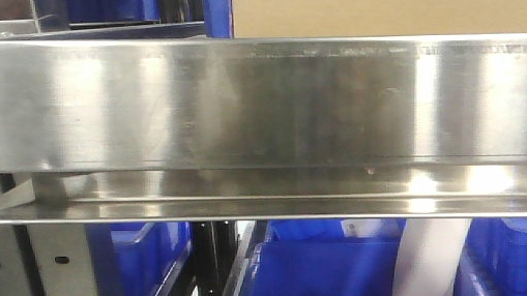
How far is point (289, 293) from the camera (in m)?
0.905
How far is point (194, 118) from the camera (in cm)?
26.9
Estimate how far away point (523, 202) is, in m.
0.314
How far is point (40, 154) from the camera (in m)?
0.274
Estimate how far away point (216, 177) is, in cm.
30.8
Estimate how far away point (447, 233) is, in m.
0.835
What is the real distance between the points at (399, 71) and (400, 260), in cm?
65.4
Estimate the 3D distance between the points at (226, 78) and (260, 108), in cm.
2.3
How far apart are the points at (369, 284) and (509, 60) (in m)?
0.687
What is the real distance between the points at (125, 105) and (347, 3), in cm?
16.6
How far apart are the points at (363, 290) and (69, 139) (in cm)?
70.4
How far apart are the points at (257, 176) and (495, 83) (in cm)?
14.6
